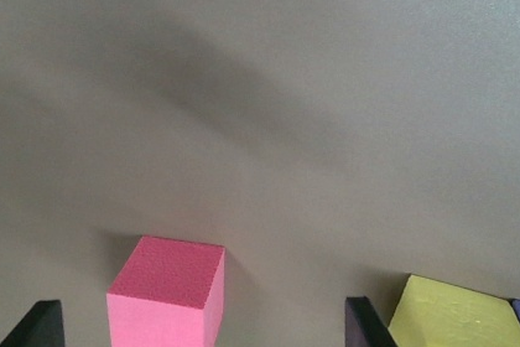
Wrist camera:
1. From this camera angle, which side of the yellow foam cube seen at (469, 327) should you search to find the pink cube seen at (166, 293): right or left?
left
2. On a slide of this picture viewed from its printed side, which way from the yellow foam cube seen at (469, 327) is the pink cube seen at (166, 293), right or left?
left
